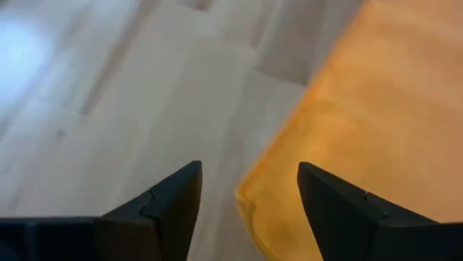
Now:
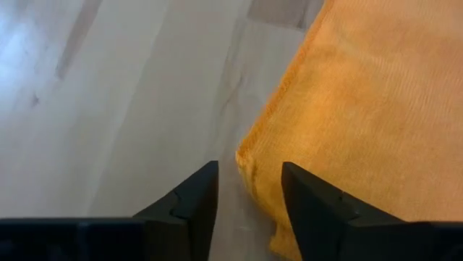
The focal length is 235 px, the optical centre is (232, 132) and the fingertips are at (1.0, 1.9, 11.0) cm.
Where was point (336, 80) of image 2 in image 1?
[332, 132]
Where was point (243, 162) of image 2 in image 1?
[242, 201]
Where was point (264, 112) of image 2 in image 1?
[264, 155]
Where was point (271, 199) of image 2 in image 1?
[267, 241]
